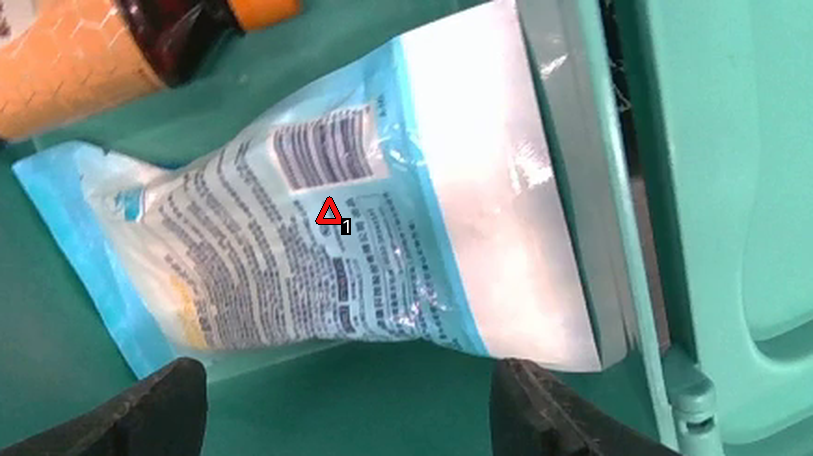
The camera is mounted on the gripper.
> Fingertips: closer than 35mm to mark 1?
no
